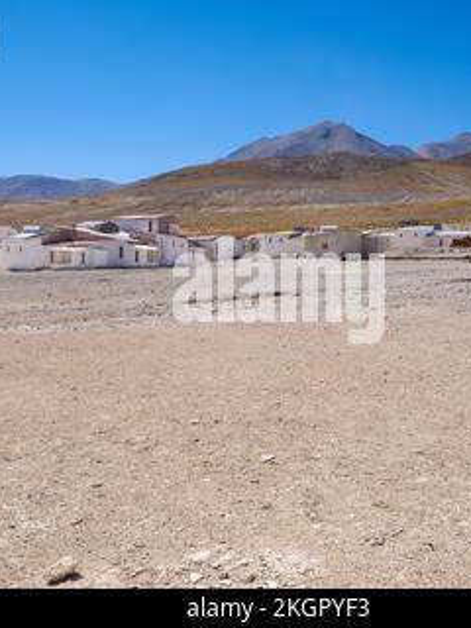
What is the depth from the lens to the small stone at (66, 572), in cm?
480.1
